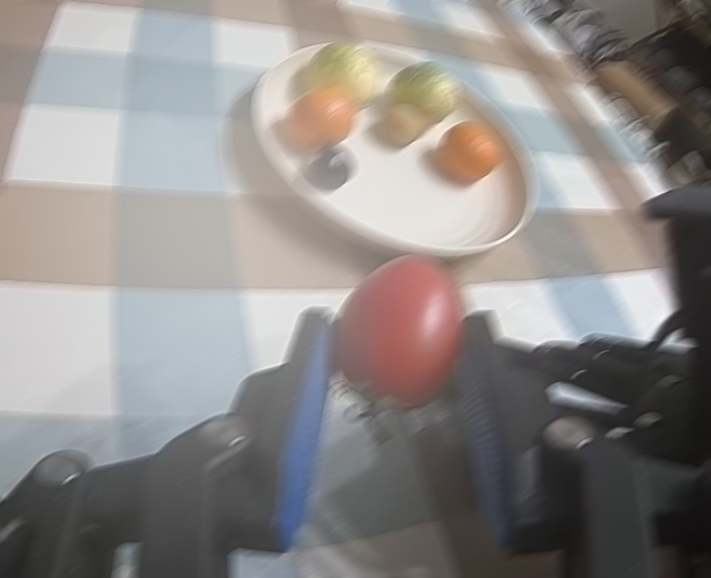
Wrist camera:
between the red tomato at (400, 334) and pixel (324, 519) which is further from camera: pixel (324, 519)
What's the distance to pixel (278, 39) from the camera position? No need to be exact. 464 mm
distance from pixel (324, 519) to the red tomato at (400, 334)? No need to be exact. 171 mm
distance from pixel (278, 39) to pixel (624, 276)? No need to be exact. 376 mm
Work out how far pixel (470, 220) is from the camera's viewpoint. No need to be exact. 401 mm
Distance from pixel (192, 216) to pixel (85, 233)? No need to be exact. 68 mm
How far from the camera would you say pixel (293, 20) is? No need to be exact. 492 mm
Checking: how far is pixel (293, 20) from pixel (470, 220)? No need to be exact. 274 mm
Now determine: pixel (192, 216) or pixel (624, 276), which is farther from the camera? pixel (624, 276)
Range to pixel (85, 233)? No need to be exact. 289 mm
